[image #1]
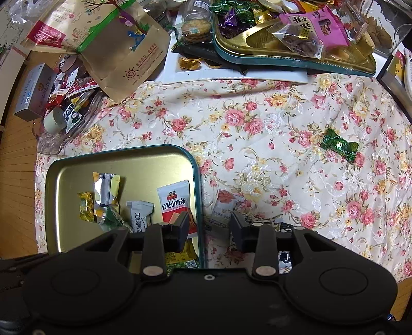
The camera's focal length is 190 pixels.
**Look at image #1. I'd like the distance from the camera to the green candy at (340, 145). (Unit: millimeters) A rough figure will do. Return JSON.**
{"answer_mm": 217}

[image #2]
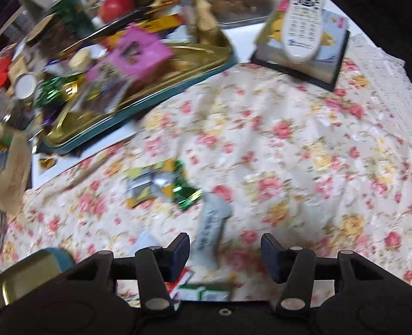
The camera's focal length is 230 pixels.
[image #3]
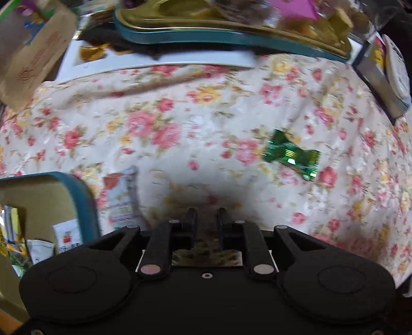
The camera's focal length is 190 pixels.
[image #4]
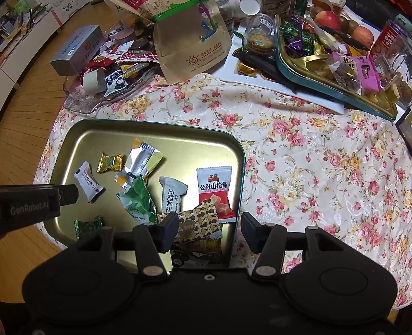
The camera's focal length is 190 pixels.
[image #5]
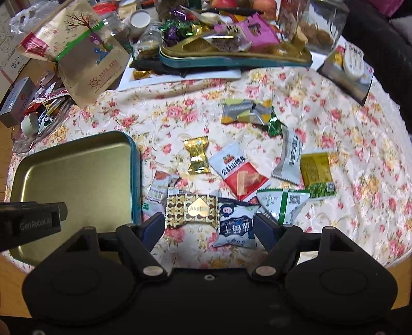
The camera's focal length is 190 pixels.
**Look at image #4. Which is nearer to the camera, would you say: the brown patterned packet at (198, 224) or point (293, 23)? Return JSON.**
{"answer": "brown patterned packet at (198, 224)"}

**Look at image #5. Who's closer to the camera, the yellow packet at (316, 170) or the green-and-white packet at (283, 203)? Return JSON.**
{"answer": "green-and-white packet"}

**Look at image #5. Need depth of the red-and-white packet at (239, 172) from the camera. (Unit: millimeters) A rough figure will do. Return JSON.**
{"answer_mm": 237}

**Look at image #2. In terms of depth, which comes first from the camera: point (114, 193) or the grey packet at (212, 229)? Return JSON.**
{"answer": "grey packet at (212, 229)"}

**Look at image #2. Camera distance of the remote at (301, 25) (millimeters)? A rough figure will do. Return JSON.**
{"answer_mm": 226}

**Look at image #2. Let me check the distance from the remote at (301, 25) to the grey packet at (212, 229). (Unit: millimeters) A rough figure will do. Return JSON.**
{"answer_mm": 261}

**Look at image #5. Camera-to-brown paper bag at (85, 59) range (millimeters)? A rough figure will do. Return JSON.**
{"answer_mm": 256}

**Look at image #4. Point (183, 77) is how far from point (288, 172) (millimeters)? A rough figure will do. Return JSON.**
{"answer_mm": 226}

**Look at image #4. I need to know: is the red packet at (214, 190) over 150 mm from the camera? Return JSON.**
{"answer": true}

